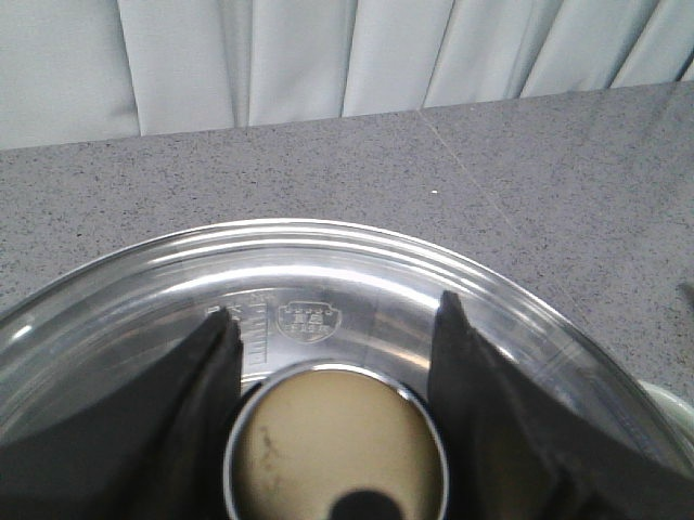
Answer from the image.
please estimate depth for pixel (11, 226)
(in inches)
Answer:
14.7 in.
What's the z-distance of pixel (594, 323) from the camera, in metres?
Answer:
0.382 m.
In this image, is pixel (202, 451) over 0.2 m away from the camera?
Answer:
No.
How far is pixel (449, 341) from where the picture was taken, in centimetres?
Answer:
11.7 cm.
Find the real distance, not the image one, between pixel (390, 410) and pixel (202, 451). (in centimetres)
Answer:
3.4 cm.
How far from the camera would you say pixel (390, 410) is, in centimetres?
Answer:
10.0 cm.
